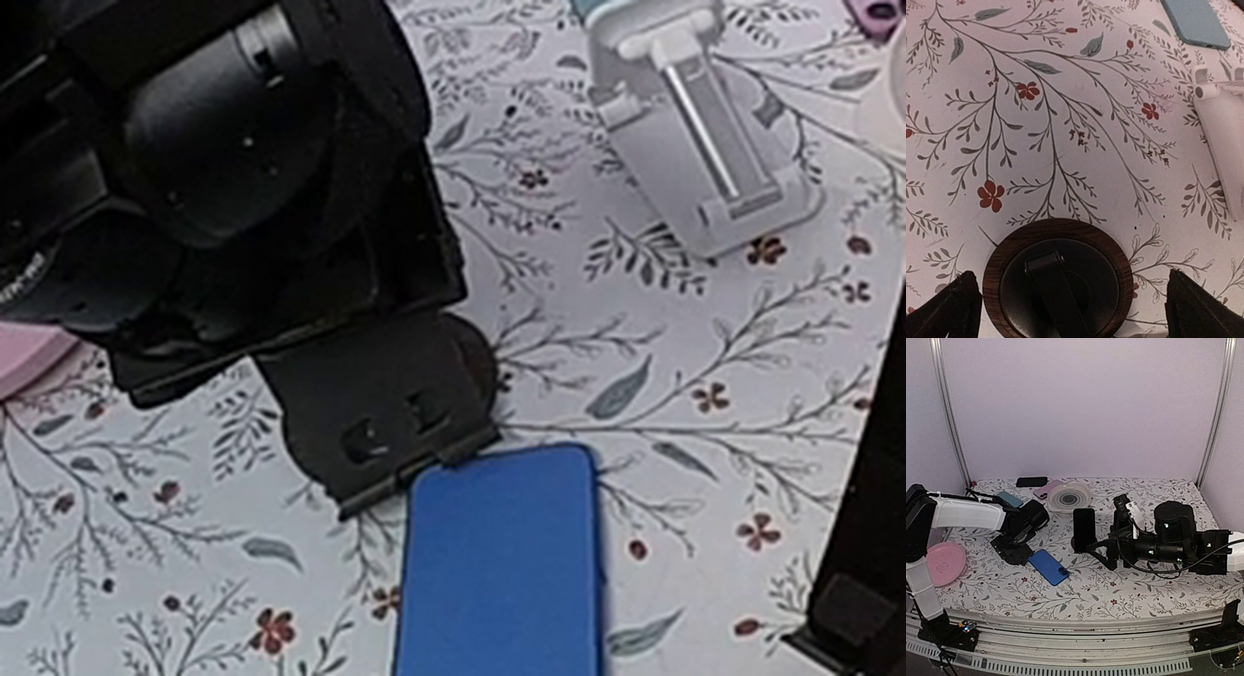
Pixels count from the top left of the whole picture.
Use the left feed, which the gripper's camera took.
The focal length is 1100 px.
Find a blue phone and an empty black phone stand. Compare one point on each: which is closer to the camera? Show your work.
Blue phone: at (501, 635), depth ≈ 35.6 cm
Empty black phone stand: at (378, 403), depth ≈ 41.2 cm
Compare the depths: 35.6 < 41.2
Answer: blue phone
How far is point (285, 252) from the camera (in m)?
0.304
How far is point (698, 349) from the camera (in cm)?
40.3
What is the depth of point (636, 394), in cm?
40.3
